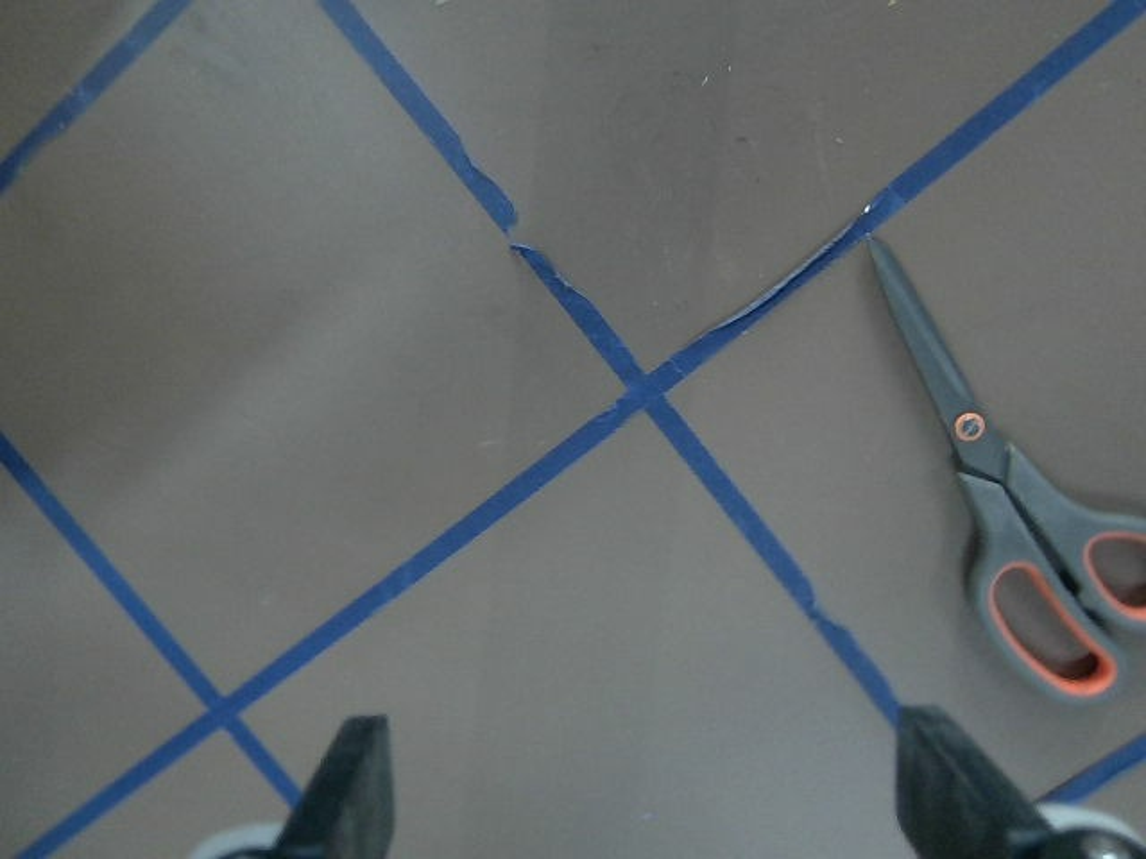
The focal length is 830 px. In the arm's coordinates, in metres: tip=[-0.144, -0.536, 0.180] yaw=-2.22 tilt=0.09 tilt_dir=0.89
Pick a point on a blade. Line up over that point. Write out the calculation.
Blade: at (953, 398)
Spot straight below the gripper: (648, 520)
Error right in the image ≈ 0.116 m
Error up in the image ≈ 0.049 m
Image right, in the arm's axes = (cos(yaw), sin(yaw)) = (cos(-2.22), sin(-2.22)) = (-0.605, -0.797)
Image up, in the arm's axes = (-sin(yaw), cos(yaw)) = (0.797, -0.605)
Move = error right * image right + error up * image up = 0.116 * (-0.605, -0.797) + 0.049 * (0.797, -0.605) = (-0.031, -0.122) m
New position = tip + move = (-0.144, -0.536) + (-0.031, -0.122) = (-0.175, -0.658) m
Distance to move = sqrt((-0.031)^2 + (-0.122)^2) = 0.126 m
Already lined up (within 0.02 m)? 0.126 >= 0.02, so no
